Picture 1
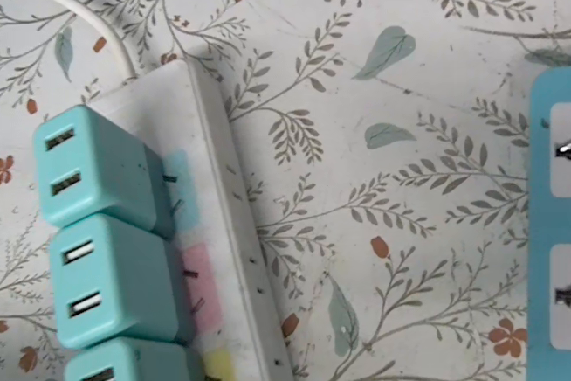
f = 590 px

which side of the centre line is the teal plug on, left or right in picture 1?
Left.
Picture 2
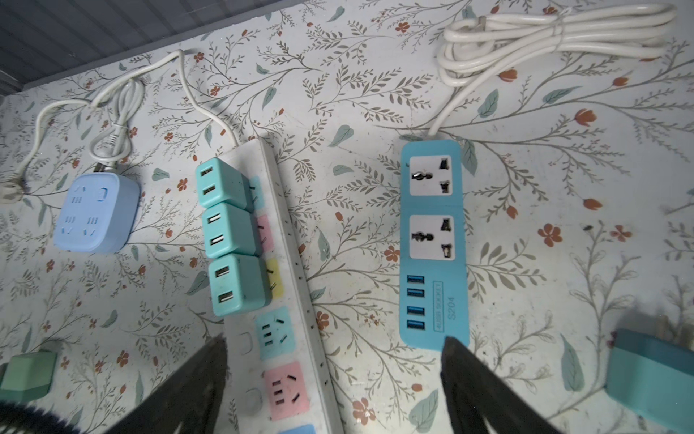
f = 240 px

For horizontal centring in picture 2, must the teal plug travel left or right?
Right.
